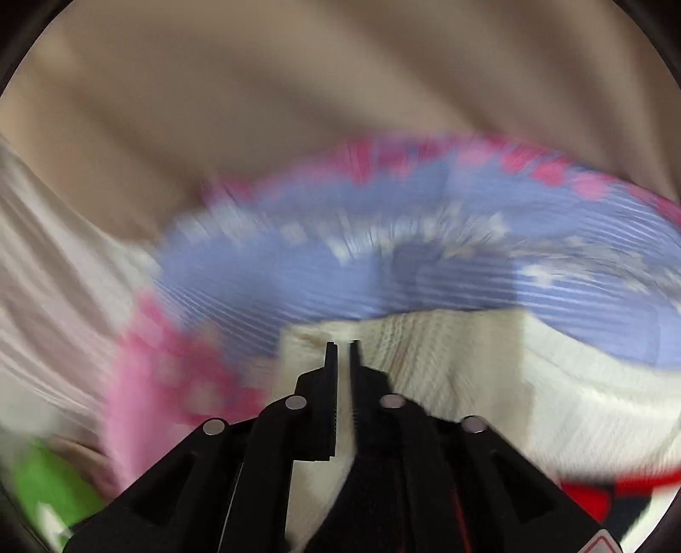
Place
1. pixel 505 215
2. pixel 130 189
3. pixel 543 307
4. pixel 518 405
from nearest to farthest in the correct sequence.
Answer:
pixel 518 405, pixel 543 307, pixel 505 215, pixel 130 189

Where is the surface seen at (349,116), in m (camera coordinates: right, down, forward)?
(0.008, -0.185, 0.244)

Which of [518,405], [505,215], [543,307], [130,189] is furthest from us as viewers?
[130,189]

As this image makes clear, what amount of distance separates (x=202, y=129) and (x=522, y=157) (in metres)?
0.389

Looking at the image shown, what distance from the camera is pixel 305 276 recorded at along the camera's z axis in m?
0.262

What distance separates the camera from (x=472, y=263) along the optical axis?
0.612 feet

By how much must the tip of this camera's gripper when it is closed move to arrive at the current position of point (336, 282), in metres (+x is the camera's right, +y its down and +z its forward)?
(-0.007, -0.040, 0.110)

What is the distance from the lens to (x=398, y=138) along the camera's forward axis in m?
0.268

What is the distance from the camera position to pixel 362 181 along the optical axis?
0.312 meters

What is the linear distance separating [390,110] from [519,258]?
0.196m

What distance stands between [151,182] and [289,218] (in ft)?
0.826

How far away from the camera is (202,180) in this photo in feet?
1.209

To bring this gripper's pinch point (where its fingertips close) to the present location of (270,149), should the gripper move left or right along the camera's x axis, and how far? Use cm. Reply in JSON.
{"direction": "left", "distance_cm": 9.4}

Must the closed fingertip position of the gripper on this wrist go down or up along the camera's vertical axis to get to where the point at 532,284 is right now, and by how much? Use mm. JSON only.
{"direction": "up", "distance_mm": 38}

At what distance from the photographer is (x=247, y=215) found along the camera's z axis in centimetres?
39.5

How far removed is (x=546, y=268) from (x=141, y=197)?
1.726ft

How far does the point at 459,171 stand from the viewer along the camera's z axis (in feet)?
0.810

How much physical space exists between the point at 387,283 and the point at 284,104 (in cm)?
22.0

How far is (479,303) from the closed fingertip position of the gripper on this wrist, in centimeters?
11.0

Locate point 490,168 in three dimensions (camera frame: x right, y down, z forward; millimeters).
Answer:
(159, -126, 229)

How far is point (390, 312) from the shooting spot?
0.652 feet

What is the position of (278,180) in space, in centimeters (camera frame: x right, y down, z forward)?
(-9.5, -16.0, 36.6)

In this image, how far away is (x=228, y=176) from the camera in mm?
362

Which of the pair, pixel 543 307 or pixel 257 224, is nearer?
pixel 543 307

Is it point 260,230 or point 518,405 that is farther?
point 260,230

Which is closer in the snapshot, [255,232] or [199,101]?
[199,101]

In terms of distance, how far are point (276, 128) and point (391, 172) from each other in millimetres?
150
